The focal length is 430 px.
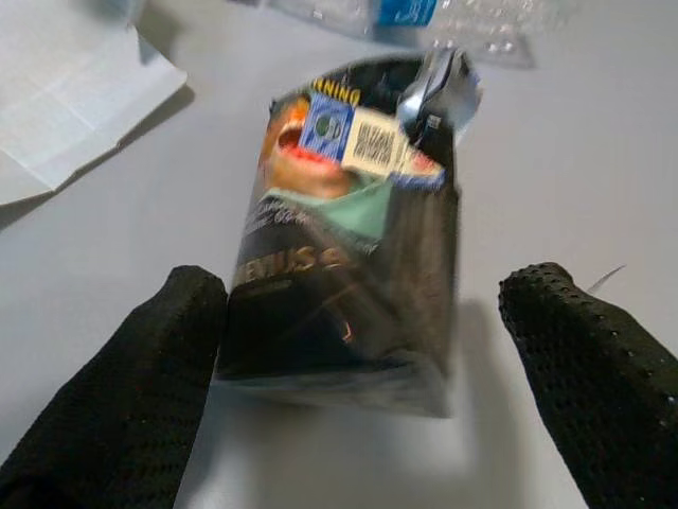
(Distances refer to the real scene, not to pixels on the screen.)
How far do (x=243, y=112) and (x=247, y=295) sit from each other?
9.2 centimetres

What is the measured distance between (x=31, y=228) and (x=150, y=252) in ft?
0.111

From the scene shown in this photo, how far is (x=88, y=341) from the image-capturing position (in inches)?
4.29

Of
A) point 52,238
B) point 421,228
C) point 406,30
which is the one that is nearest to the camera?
point 421,228

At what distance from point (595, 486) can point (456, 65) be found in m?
0.101

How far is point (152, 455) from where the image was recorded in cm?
6.3

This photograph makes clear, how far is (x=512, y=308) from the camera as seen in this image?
0.095 meters

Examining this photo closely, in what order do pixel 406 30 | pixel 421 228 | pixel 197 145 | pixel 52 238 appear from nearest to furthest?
pixel 421 228 < pixel 52 238 < pixel 197 145 < pixel 406 30

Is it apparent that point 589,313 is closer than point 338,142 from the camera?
Yes

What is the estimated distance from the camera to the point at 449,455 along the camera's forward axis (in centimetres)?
11.2

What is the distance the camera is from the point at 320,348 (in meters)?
0.079

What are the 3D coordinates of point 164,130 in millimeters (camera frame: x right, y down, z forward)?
(-61, -42, 148)

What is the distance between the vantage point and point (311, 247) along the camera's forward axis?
0.092 m

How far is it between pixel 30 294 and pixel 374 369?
0.095 m

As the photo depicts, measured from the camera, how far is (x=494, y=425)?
11.8 centimetres

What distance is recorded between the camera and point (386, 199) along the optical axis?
0.098 metres

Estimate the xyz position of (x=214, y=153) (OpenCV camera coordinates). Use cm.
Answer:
(-4.3, -3.4, 14.7)

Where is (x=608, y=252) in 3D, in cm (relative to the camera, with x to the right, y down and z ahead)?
(10.1, 0.1, 15.8)

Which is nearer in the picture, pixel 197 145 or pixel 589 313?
pixel 589 313

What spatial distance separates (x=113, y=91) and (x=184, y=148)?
0.031 metres

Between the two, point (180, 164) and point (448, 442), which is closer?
point (448, 442)

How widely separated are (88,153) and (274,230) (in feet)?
0.259

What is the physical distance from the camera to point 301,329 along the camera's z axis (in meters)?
0.082
